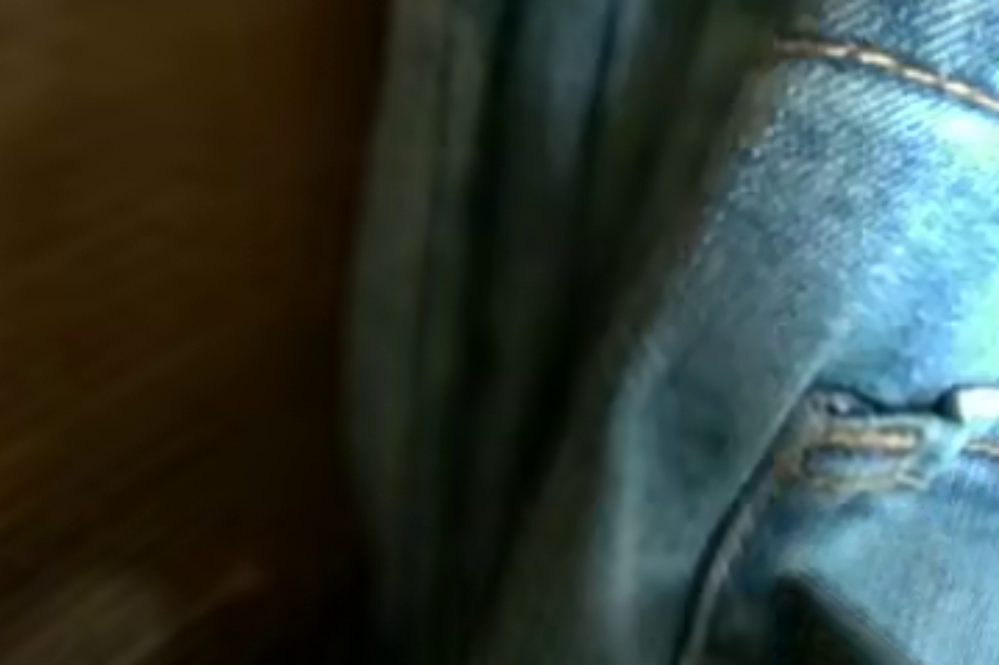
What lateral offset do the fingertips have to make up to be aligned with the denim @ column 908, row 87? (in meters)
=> 0.029 m to the right.
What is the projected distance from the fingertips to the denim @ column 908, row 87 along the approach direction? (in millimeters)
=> 12 mm.
